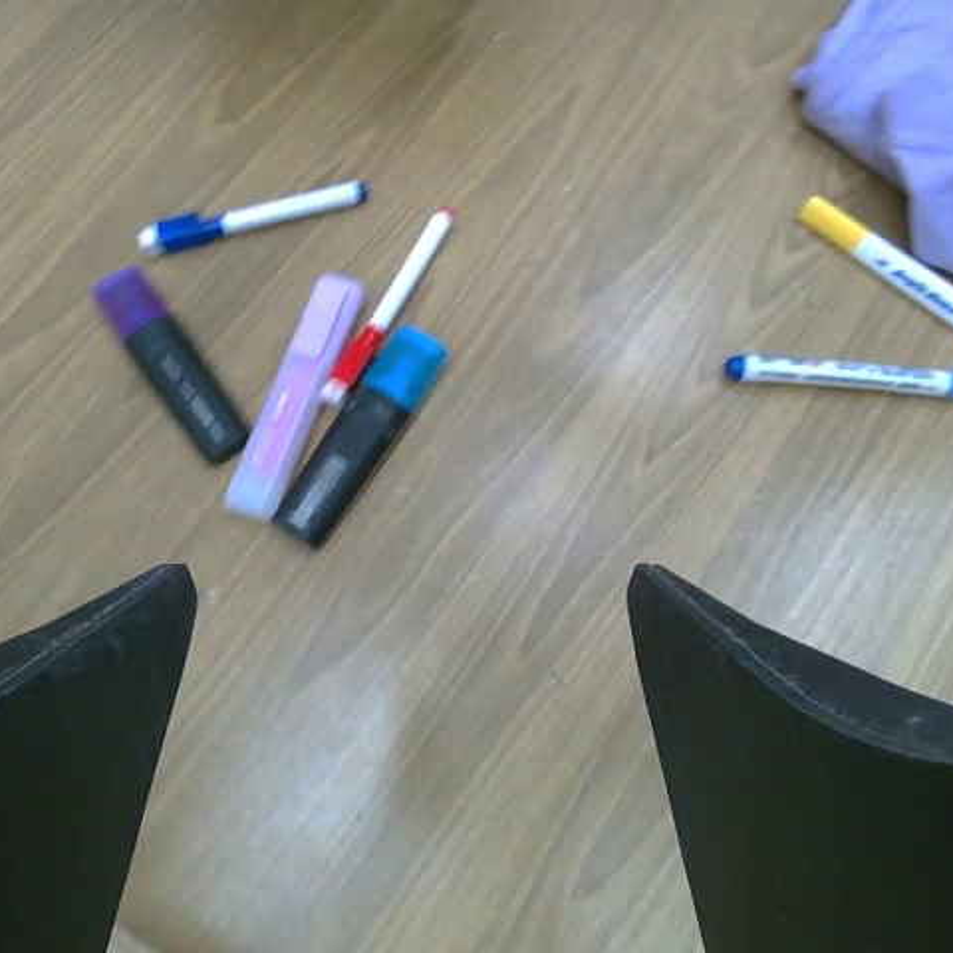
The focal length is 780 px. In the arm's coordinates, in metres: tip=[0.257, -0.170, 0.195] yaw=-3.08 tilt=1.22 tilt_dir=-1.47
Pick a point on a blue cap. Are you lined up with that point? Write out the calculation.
Blue cap: pixel (408, 366)
Spot straight below the gripper: (465, 678)
Gap right in the image ≈ -0.023 m
Gap up in the image ≈ 0.133 m
Image right, in the arm's axes = (cos(yaw), sin(yaw)) = (cos(-3.08), sin(-3.08)) = (-0.998, -0.062)
Image up, in the arm's axes = (-sin(yaw), cos(yaw)) = (0.062, -0.998)
Move = gap right × image right + gap up × image up = -0.023 × (-0.998, -0.062) + 0.133 × (0.062, -0.998) = (0.031, -0.131) m
Target = tip + move = (0.257, -0.170) + (0.031, -0.131) = (0.288, -0.301) m
Distance to move = √(0.031² + (-0.131)²) = 0.135 m
Lined up (within 0.02 m)? 0.135 ≥ 0.02, so no
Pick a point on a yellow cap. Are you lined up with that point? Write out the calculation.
Yellow cap: pixel (822, 217)
Spot straight below the gripper: (465, 678)
Gap right in the image ≈ 0.169 m
Gap up in the image ≈ 0.206 m
Image right, in the arm's axes = (cos(yaw), sin(yaw)) = (cos(-3.08), sin(-3.08)) = (-0.998, -0.062)
Image up, in the arm's axes = (-sin(yaw), cos(yaw)) = (0.062, -0.998)
Move = gap right × image right + gap up × image up = 0.169 × (-0.998, -0.062) + 0.206 × (0.062, -0.998) = (-0.156, -0.216) m
Target = tip + move = (0.257, -0.170) + (-0.156, -0.216) = (0.101, -0.386) m
Distance to move = √((-0.156)² + (-0.216)²) = 0.266 m
Lined up (within 0.02 m)? 0.266 ≥ 0.02, so no
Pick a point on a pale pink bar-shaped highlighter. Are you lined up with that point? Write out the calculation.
Pale pink bar-shaped highlighter: pixel (271, 455)
Spot straight below the gripper: (465, 678)
Gap right in the image ≈ -0.082 m
Gap up in the image ≈ 0.093 m
Image right, in the arm's axes = (cos(yaw), sin(yaw)) = (cos(-3.08), sin(-3.08)) = (-0.998, -0.062)
Image up, in the arm's axes = (-sin(yaw), cos(yaw)) = (0.062, -0.998)
Move = gap right × image right + gap up × image up = -0.082 × (-0.998, -0.062) + 0.093 × (0.062, -0.998) = (0.088, -0.088) m
Target = tip + move = (0.257, -0.170) + (0.088, -0.088) = (0.345, -0.258) m
Distance to move = √(0.088² + (-0.088)²) = 0.124 m
Lined up (within 0.02 m)? 0.124 ≥ 0.02, so no
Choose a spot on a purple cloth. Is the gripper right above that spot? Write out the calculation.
Purple cloth: pixel (950, 104)
Spot straight below the gripper: (465, 678)
Gap right in the image ≈ 0.219 m
Gap up in the image ≈ 0.241 m
Image right, in the arm's axes = (cos(yaw), sin(yaw)) = (cos(-3.08), sin(-3.08)) = (-0.998, -0.062)
Image up, in the arm's axes = (-sin(yaw), cos(yaw)) = (0.062, -0.998)
Move = gap right × image right + gap up × image up = 0.219 × (-0.998, -0.062) + 0.241 × (0.062, -0.998) = (-0.204, -0.254) m
Target = tip + move = (0.257, -0.170) + (-0.204, -0.254) = (0.053, -0.424) m
Distance to move = √((-0.204)² + (-0.254)²) = 0.326 m
Lined up (within 0.02 m)? 0.326 ≥ 0.02, so no
